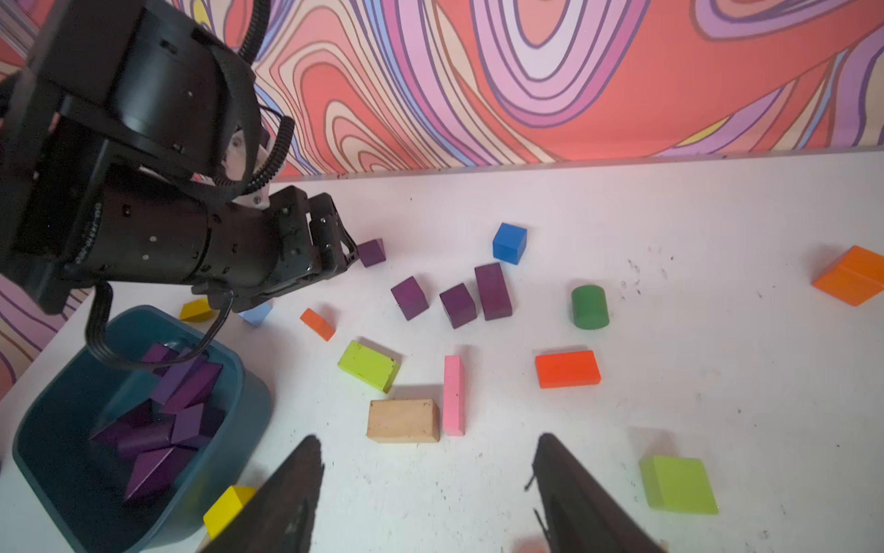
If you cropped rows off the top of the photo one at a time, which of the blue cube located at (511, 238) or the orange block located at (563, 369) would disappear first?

the blue cube

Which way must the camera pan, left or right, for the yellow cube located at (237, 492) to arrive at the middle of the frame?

left

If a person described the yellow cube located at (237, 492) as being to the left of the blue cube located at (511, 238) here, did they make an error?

no

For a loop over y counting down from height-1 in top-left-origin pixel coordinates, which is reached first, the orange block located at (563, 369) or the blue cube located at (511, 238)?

the orange block

